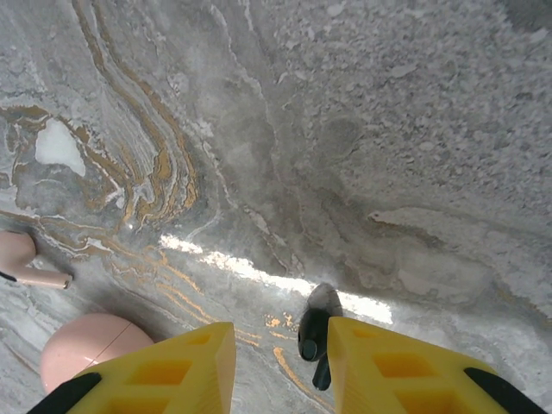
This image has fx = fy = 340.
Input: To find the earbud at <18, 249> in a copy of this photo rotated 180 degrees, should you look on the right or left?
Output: right
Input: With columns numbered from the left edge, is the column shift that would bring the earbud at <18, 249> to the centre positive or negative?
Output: positive
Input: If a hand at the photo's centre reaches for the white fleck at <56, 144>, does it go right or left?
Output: left
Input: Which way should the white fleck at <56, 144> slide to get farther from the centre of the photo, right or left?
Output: left
